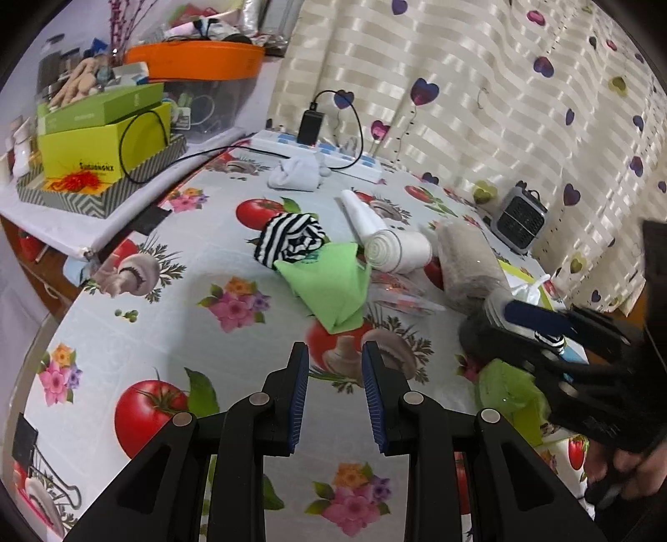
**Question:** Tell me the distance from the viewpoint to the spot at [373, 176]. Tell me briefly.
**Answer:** It's 45.1cm away.

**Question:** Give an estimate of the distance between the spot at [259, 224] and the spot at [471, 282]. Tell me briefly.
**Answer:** Approximately 24.1cm.

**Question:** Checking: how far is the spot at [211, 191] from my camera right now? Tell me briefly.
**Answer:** That's 29.8cm.

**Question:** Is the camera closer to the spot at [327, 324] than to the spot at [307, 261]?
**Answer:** Yes.

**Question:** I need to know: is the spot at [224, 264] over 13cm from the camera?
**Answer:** Yes.

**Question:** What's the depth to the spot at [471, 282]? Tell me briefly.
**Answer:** 24.2cm, roughly.

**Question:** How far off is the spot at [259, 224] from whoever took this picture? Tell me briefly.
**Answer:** About 28.0cm.

